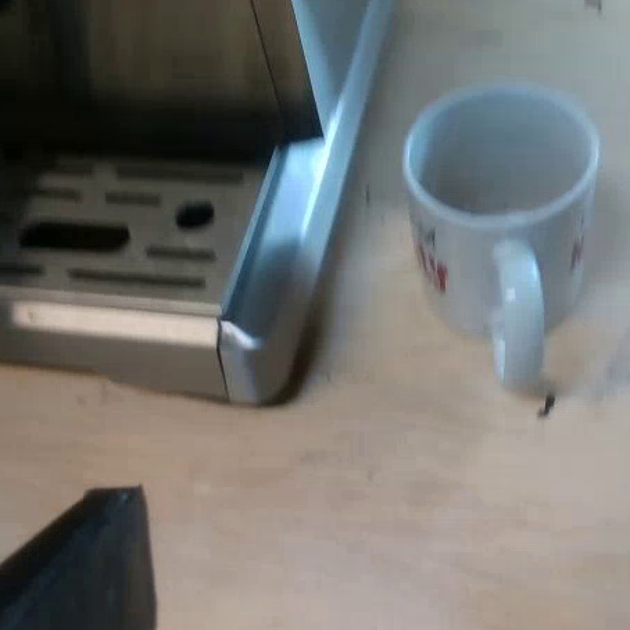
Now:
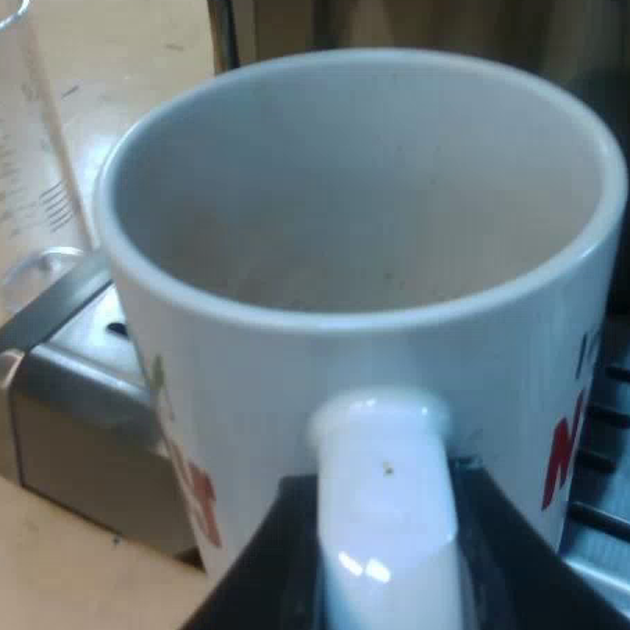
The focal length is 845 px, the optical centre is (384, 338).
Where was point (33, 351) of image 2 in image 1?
out of view
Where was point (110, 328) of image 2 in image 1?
out of view
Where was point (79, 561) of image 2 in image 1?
out of view
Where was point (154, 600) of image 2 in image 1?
out of view
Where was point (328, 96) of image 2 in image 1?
out of view
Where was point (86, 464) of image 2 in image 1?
out of view
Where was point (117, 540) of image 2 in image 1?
out of view
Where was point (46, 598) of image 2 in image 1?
out of view
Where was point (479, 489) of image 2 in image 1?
on the gripper
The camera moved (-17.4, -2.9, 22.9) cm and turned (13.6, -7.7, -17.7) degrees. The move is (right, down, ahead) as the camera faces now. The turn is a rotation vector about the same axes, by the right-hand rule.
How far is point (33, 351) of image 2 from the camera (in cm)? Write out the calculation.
Match in image 1: out of view, so can't triangulate
Depth ≈ 23.8 cm
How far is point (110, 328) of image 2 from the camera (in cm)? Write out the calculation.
Match in image 1: out of view, so can't triangulate
Depth ≈ 24.4 cm
